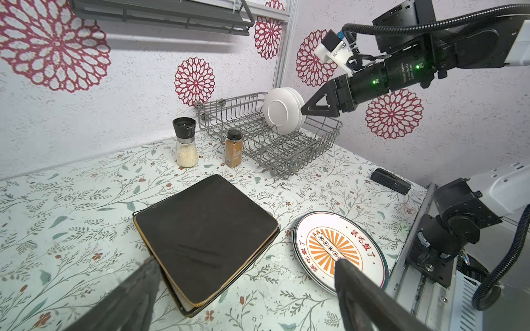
[request] How far do the arm's fingertips sit from the orange sunburst? Round it.
[reply] It's 38 centimetres.
